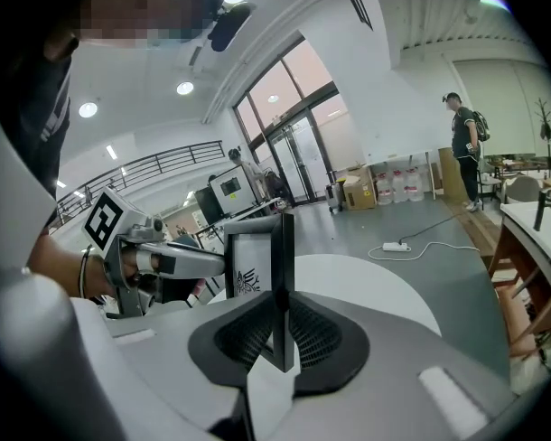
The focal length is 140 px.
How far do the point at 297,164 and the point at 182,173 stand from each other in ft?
12.86

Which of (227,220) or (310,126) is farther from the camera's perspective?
(310,126)

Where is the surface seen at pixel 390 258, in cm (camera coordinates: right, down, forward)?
(101.7, 33.6, 96.5)

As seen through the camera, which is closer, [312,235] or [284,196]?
[312,235]

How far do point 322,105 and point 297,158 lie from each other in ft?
5.06

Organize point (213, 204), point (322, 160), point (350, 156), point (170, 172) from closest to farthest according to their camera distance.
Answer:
point (213, 204) → point (350, 156) → point (322, 160) → point (170, 172)

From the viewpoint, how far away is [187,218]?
7.01 meters

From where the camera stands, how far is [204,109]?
4.32 metres

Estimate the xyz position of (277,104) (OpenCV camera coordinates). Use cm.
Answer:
(3.7, -333.3, 327.6)

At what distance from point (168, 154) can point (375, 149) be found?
19.950 ft

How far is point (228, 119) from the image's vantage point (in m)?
4.39

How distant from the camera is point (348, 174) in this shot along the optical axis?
251.8cm

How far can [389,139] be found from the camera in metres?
1.87

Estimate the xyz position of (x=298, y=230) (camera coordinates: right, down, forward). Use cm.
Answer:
(43.3, 19.7, 254.8)

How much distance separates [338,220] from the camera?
2.24m

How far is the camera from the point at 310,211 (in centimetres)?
337.7

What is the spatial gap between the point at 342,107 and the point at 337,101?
0.663 ft

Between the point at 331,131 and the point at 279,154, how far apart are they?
5.816 feet

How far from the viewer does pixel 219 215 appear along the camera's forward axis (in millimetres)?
1738

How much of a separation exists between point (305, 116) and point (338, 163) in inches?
58.29

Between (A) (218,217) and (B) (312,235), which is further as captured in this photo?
(B) (312,235)

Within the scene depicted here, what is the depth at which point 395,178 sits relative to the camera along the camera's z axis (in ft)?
5.75

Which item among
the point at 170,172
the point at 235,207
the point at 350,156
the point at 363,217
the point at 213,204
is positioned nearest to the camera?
the point at 235,207
